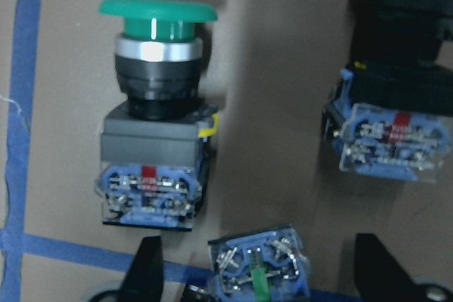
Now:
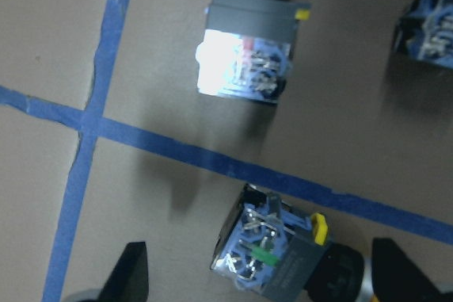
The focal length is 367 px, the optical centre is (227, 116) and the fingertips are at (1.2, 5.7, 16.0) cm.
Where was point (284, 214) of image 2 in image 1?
out of view
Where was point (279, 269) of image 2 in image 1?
out of view
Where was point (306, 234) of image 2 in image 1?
out of view
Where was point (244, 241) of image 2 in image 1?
out of view
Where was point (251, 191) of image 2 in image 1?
[190, 296]
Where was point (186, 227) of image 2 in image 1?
out of view
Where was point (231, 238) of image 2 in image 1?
out of view
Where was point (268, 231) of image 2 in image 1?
out of view
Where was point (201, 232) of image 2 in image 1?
out of view
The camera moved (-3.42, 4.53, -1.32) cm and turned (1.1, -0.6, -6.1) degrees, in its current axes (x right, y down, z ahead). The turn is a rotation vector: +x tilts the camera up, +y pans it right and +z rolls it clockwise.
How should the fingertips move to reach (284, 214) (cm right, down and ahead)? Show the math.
Match in image 1: out of view, so can't triangulate
Depth ≈ 16.1 cm
Right of the camera = (x - centre x) · depth / focal length = (284 - 227) · 16.1 / 367 = 2.5 cm
Down from the camera = (y - centre y) · depth / focal length = (214 - 116) · 16.1 / 367 = 4.3 cm
Offset = (right, down, depth) - fingertips = (2.5, 4.3, 16.1) - (1.2, 5.7, 16.0) = (1.3, -1.4, 0.1) cm
If I closed now, would that point be between the fingertips? maybe
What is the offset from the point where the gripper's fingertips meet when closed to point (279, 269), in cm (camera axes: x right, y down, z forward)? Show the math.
Match in image 1: out of view, so can't triangulate
Depth ≈ 15.3 cm
Right of the camera = (x - centre x) · depth / focal length = (279 - 227) · 15.3 / 367 = 2.2 cm
Down from the camera = (y - centre y) · depth / focal length = (269 - 116) · 15.3 / 367 = 6.4 cm
Offset = (right, down, depth) - fingertips = (2.2, 6.4, 15.3) - (1.2, 5.7, 16.0) = (1.0, 0.7, -0.7) cm
If I closed now, would that point be between the fingertips? yes
